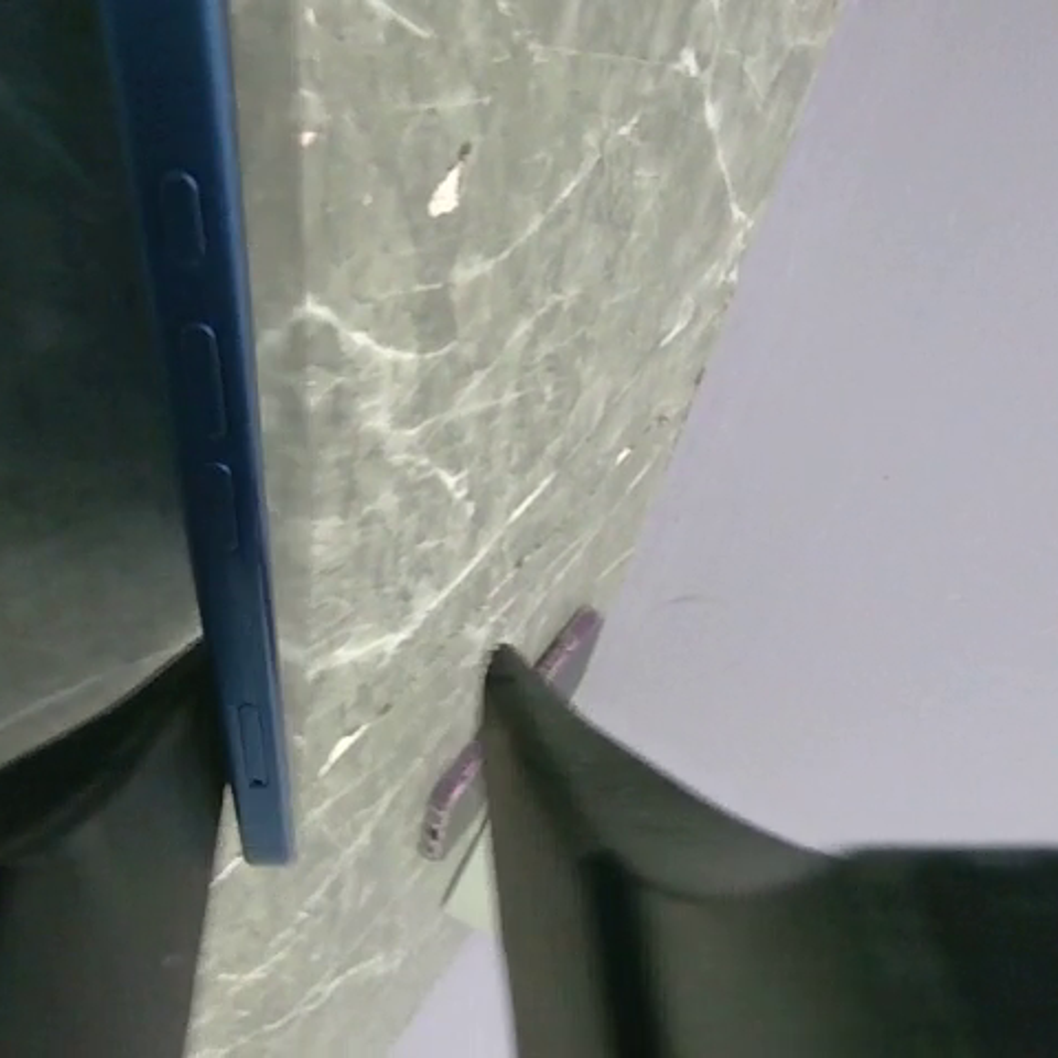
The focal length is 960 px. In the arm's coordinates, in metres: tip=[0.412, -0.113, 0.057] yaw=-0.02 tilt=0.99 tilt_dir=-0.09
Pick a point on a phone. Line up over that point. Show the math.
Phone: at (212, 441)
Where the gripper would land: (156, 525)
Gap right in the image ≈ -0.017 m (measured parallel to the ground, though from here the point appears right of the landing spot)
Gap up in the image ≈ 0.063 m
Image right, in the arm's axes = (cos(yaw), sin(yaw)) = (cos(-0.02), sin(-0.02)) = (1.000, -0.020)
Image up, in the arm's axes = (-sin(yaw), cos(yaw)) = (0.020, 1.000)
Move = gap right × image right + gap up × image up = -0.017 × (1.000, -0.020) + 0.063 × (0.020, 1.000) = (-0.016, 0.063) m
Goal = tip + move = (0.412, -0.113) + (-0.016, 0.063) = (0.396, -0.050) m
Length of the move = √((-0.016)² + 0.063²) = 0.065 m
Lined up before the move (within 0.02 m)? 0.065 ≥ 0.02, so no
